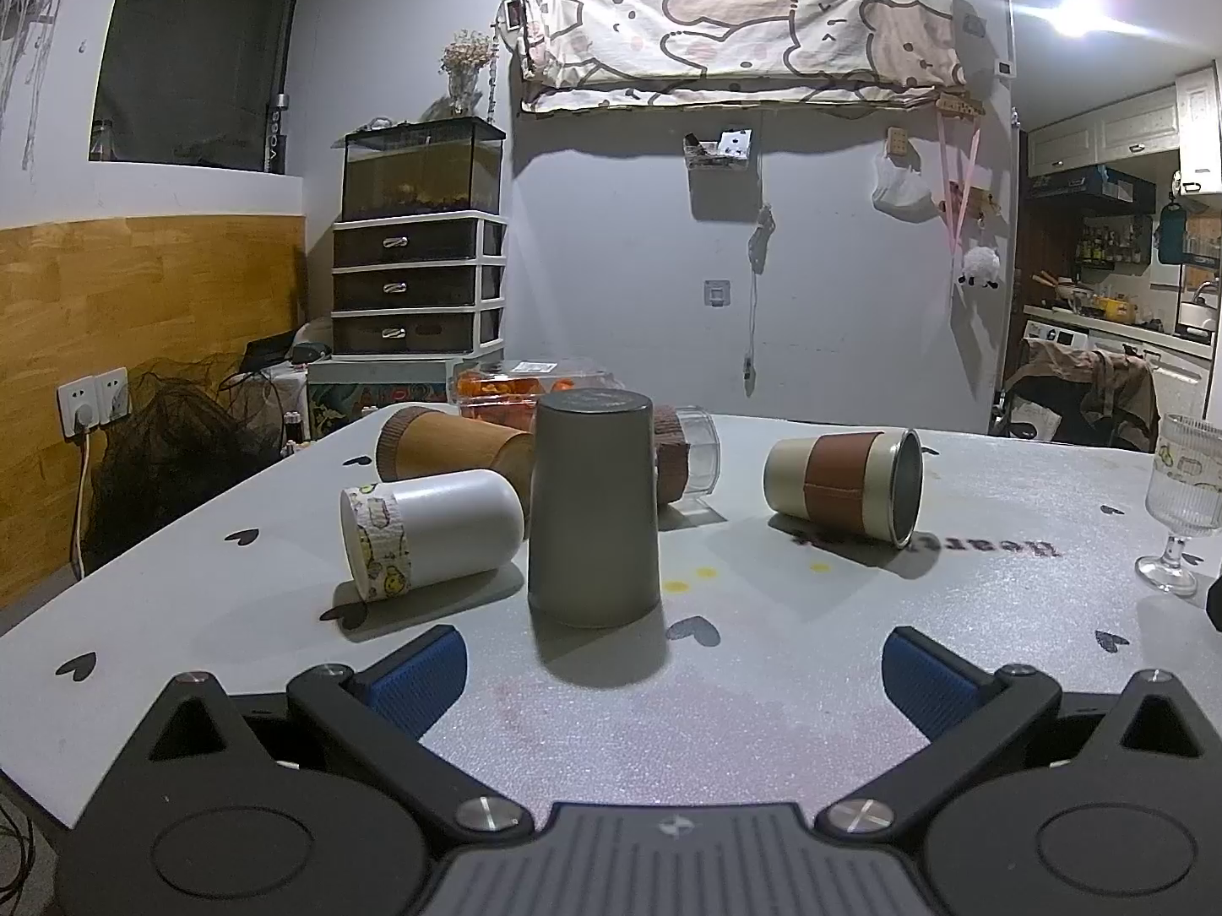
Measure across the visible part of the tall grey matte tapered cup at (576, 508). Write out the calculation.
Physical size ≈ 6.4 cm
Edge pixels: (532, 508), (655, 508)
Size in the image = 655 - 532 = 123 px
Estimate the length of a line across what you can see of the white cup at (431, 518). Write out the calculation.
Physical size ≈ 5.8 cm
Edge pixels: (423, 478), (443, 580)
Size in the image = √((443 - 423)² + (580 - 478)²) = 104 px
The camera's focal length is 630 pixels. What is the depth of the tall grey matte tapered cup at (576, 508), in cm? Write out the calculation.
Depth = focal length · physical size / size in the image = 630 · 6.4 / 123 = 32.8 cm
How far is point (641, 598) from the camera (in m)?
0.332
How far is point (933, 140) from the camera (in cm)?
112.6
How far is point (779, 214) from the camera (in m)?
1.230
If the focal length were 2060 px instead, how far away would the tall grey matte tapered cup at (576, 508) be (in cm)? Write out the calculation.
Depth = focal length · physical size / size in the image = 2060 · 6.4 / 123 = 107.2 cm
